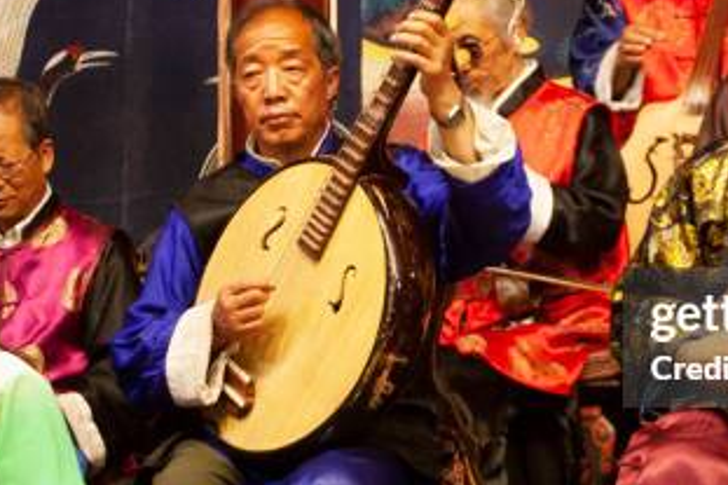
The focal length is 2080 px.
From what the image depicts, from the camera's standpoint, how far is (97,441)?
464 cm

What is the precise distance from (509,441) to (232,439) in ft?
4.80

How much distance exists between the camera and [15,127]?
5.02m

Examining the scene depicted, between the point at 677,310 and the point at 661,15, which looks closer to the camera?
the point at 677,310

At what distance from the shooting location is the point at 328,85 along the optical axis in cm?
420

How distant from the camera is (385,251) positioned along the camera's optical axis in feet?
12.4

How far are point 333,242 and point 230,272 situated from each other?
263mm

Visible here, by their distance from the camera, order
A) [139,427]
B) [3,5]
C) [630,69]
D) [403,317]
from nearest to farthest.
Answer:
[403,317], [139,427], [630,69], [3,5]

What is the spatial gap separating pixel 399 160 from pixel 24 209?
4.27 ft

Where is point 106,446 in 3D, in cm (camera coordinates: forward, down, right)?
(469, 45, -57)

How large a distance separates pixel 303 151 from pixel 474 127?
0.44m

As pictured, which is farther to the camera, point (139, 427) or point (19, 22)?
point (19, 22)

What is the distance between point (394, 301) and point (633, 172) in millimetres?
1967

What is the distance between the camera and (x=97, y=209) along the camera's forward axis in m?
6.44

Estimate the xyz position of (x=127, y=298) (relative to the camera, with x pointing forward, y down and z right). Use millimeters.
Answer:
(4941, 131, -553)

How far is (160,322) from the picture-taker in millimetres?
4025

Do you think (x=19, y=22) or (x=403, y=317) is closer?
(x=403, y=317)

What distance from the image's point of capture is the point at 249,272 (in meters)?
4.00

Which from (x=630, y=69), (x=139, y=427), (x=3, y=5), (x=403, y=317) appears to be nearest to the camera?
(x=403, y=317)

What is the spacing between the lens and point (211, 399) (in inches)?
153

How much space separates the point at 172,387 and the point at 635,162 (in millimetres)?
2070

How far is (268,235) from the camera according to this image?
401cm

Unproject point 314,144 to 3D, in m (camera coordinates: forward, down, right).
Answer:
(4.17, -0.20, -0.10)
